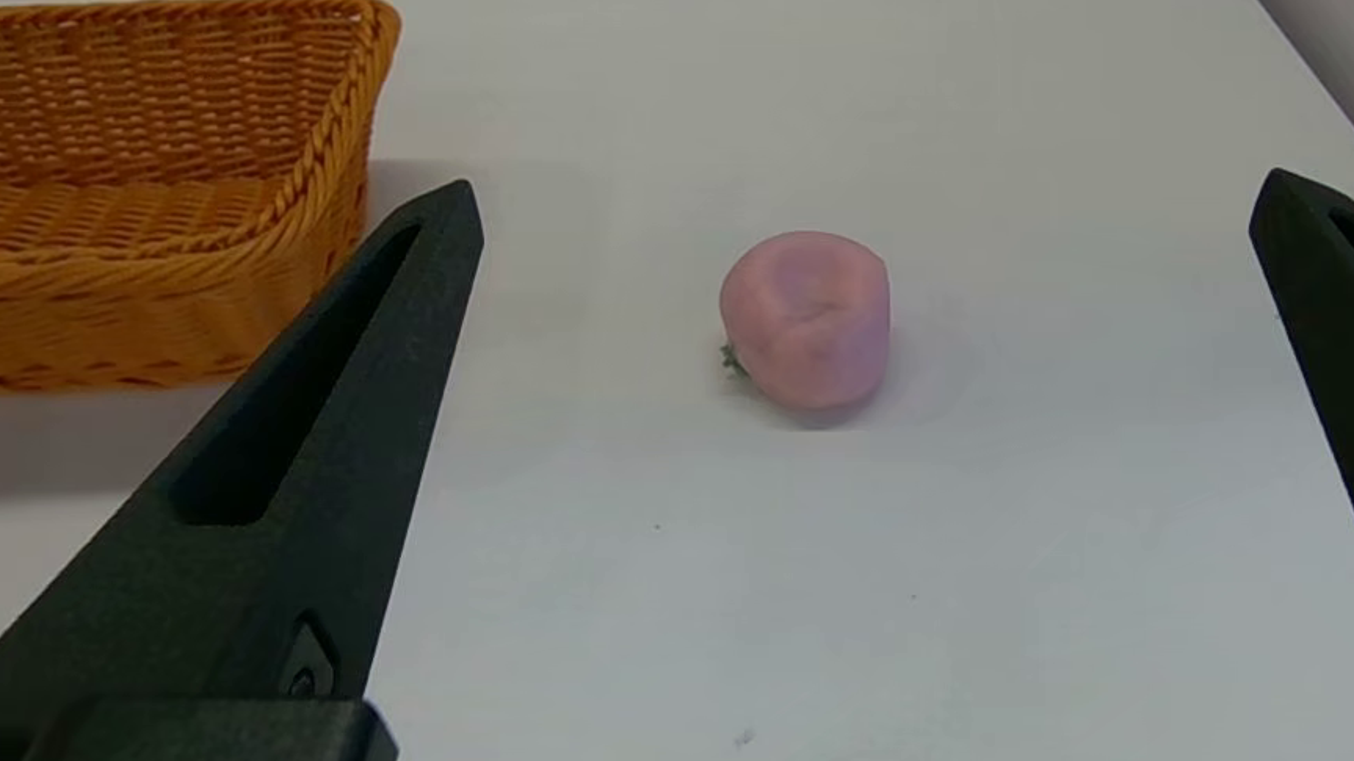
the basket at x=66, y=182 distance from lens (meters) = 0.481
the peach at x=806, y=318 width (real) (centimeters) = 5.7
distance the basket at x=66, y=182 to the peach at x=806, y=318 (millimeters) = 379
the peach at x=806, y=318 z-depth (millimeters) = 344
